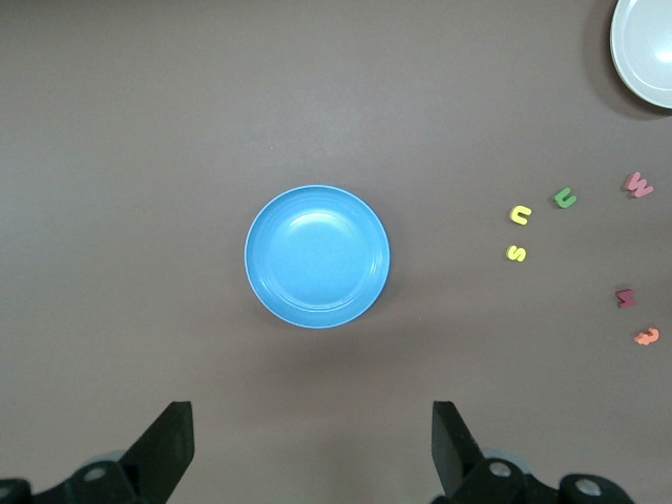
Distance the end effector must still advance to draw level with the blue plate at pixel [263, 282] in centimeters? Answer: 40.3 centimeters
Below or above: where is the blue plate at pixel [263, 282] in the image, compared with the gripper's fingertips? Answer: above
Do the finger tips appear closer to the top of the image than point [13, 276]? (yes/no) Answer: no
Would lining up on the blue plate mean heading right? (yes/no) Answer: no
